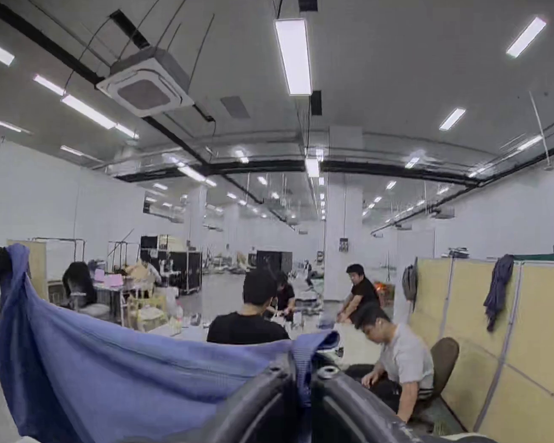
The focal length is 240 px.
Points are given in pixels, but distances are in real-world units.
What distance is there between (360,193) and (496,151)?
533.6cm

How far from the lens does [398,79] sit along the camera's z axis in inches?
171.90

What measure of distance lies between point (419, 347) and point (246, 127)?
7523 millimetres

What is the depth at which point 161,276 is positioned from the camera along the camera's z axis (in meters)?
5.83

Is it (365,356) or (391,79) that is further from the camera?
(391,79)

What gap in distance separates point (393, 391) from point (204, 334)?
4.850 feet

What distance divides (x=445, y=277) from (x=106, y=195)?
22.355 feet

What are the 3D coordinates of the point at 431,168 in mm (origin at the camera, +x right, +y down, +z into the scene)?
(4381, -1687, 5900)

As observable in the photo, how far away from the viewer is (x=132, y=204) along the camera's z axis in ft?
20.02

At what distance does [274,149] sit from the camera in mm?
6664

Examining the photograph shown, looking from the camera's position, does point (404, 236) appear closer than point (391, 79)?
Yes

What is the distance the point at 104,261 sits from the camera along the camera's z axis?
393.2cm

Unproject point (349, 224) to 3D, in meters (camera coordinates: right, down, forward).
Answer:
(1.975, 0.072, 6.419)

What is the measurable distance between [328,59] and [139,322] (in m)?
5.74

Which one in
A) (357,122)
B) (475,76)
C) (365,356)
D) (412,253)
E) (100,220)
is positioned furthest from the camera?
(357,122)

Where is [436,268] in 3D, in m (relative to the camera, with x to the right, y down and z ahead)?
(1.756, 0.485, 2.216)

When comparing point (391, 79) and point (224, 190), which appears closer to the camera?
point (391, 79)

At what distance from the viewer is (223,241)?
8675 millimetres

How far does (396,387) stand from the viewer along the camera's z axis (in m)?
1.15

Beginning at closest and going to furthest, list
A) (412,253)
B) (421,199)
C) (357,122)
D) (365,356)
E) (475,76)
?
1. (365,356)
2. (412,253)
3. (475,76)
4. (357,122)
5. (421,199)

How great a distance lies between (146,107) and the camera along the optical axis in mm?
2910

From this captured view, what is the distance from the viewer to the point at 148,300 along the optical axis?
2943 mm

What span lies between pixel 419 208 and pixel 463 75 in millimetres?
5126
